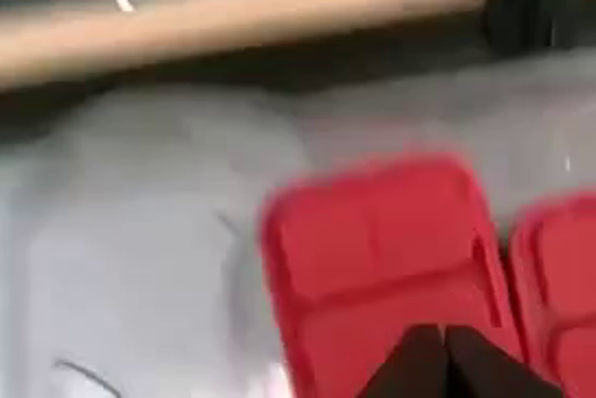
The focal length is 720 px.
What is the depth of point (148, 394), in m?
0.237
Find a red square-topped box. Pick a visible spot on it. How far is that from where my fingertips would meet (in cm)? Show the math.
Where the fingertips would meet: pixel (448, 355), depth ~ 10.9 cm
Red square-topped box: pixel (379, 242), depth ~ 14.9 cm
Forward = object depth - fingertip depth = 14.9 - 10.9 = 4.0 cm
Right of the fingertips ~ -1.1 cm
Down from the fingertips ~ -1.6 cm
Straight-line distance = sqrt(forward**2 + right**2 + down**2) = sqrt(4.0**2 + (-1.1)**2 + (-1.6)**2) = 4.4 cm
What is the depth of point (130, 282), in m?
0.238
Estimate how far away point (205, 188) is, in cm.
23.7
